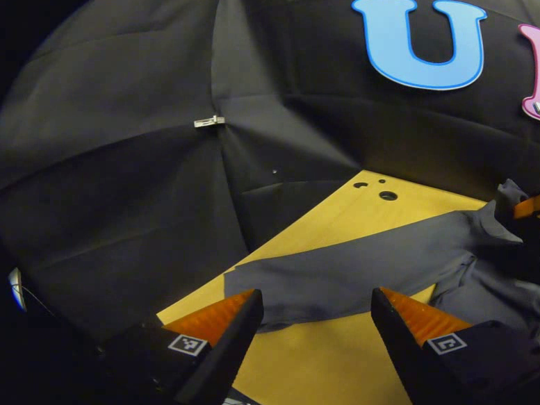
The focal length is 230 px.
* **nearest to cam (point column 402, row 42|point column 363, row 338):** point column 363, row 338
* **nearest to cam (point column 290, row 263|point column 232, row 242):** point column 290, row 263
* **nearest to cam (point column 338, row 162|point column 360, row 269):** point column 360, row 269
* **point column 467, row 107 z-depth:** 31 cm
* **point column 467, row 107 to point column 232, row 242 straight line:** 86 cm
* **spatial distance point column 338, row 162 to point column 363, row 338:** 62 cm
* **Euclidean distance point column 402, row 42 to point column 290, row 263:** 61 cm
